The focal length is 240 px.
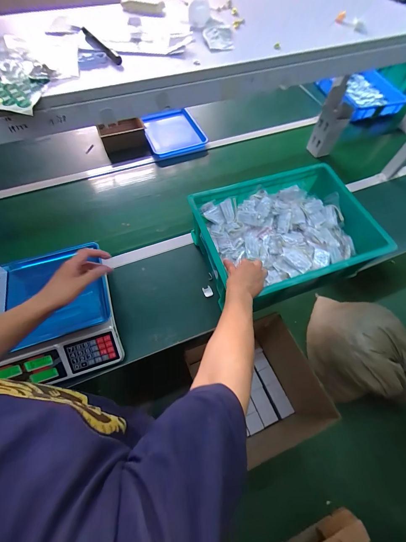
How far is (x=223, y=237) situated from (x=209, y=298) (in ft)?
0.634

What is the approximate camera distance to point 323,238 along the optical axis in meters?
0.736

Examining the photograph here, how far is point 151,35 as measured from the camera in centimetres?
55.0

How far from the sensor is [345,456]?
1129 millimetres

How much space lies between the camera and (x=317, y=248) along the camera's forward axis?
2.343 feet

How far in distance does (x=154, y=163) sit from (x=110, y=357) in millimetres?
846

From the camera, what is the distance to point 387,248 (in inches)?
25.17

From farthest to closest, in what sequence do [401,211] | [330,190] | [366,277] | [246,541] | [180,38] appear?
[366,277] > [246,541] > [401,211] > [330,190] > [180,38]

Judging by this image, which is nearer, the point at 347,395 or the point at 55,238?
the point at 55,238

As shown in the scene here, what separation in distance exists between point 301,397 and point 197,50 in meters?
1.317

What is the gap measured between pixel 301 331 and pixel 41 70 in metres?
1.575

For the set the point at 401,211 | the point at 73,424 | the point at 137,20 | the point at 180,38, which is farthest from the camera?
the point at 401,211

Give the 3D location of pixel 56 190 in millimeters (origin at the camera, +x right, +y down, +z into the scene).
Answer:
(-603, -330, 970)

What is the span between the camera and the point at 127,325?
0.682 metres

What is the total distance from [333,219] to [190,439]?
78.4cm

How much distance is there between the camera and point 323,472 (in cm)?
112.7

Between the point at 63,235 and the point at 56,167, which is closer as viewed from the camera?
the point at 63,235

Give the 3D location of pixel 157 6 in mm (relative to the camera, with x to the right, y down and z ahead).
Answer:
(-118, -688, 614)

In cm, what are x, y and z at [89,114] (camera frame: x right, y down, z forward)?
(-20.6, -28.3, 42.7)

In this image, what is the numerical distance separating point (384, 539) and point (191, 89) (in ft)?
5.628

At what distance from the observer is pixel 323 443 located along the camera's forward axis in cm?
119.4

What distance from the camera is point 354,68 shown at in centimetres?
58.6

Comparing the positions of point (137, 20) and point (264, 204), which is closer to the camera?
point (137, 20)
